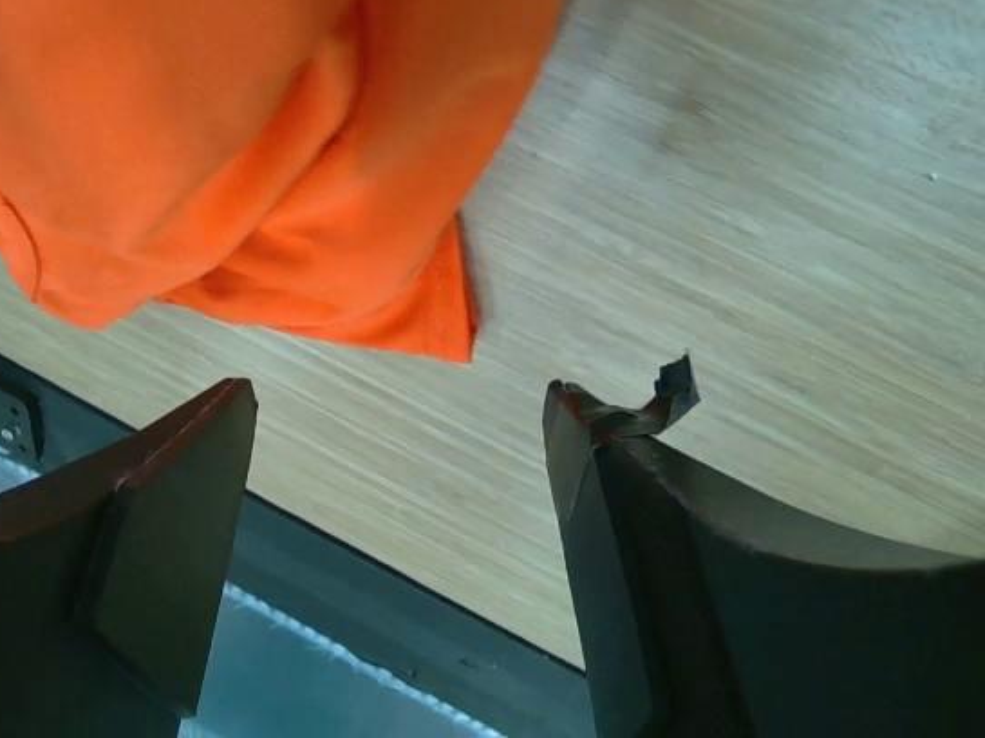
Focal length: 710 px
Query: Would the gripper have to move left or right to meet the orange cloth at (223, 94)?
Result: For the orange cloth at (223, 94), it's left.
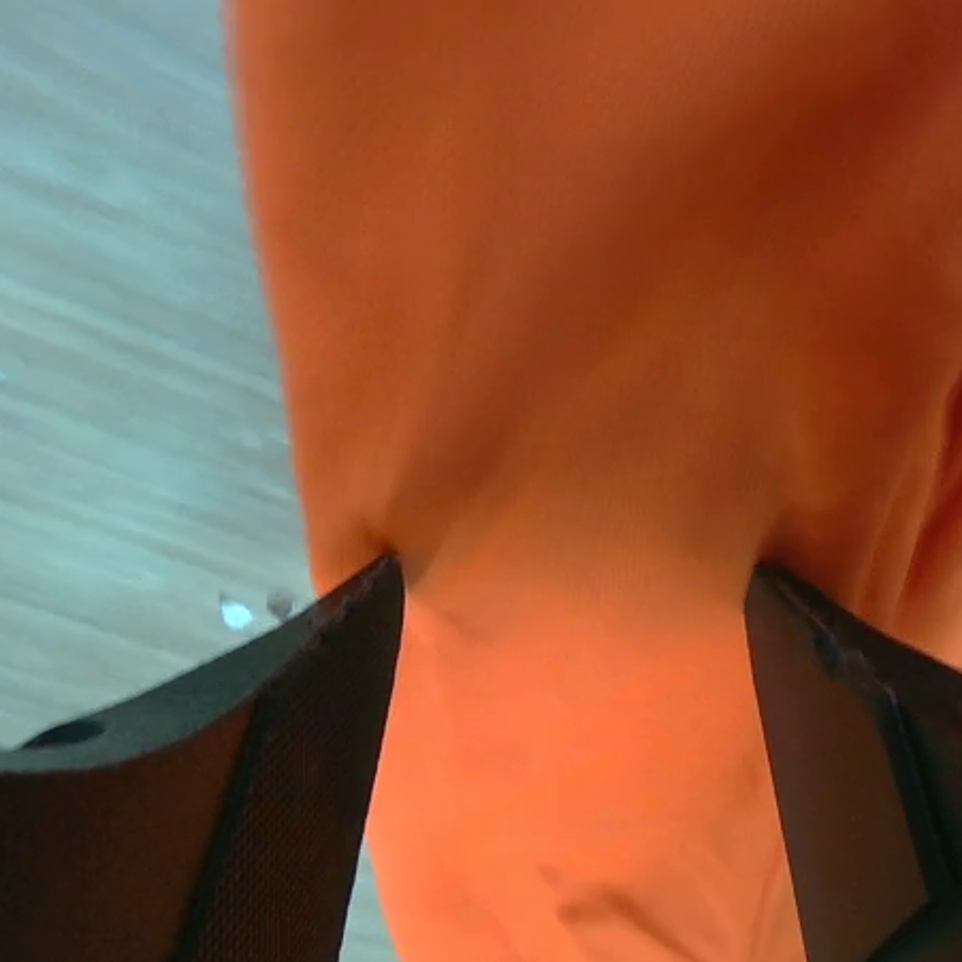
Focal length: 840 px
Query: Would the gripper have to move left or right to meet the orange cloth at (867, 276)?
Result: For the orange cloth at (867, 276), it's right.
